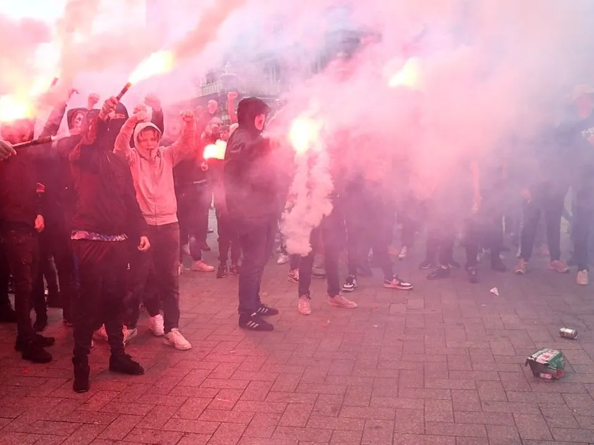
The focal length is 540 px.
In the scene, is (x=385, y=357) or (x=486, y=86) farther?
(x=486, y=86)

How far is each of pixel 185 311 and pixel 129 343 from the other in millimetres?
985

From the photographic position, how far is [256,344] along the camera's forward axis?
4.68 meters

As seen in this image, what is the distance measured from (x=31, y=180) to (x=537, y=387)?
172 inches

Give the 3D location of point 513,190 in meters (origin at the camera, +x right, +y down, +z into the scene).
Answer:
(3.03, -0.45, 7.48)

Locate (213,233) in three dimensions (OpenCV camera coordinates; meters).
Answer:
(-1.81, 0.25, 11.82)

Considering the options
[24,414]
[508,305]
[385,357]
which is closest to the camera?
[24,414]

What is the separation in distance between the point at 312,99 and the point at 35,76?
3098 mm

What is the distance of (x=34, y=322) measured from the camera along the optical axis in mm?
5482

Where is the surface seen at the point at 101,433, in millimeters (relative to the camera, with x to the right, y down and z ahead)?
(-1147, 1239, 3202)

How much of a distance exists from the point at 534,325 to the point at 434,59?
3.36 m

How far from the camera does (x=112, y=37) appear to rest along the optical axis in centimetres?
465

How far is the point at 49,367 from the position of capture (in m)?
4.33

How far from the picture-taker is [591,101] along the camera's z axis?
6673 millimetres

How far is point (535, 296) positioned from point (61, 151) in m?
5.05

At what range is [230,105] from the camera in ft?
22.7

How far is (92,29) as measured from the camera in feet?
14.9

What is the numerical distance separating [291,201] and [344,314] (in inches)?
57.2

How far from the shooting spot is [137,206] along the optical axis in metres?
4.19

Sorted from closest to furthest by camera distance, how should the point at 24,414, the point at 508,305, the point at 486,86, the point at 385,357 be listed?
1. the point at 24,414
2. the point at 385,357
3. the point at 508,305
4. the point at 486,86

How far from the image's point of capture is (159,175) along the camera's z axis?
4744mm

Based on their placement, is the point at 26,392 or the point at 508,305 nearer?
the point at 26,392
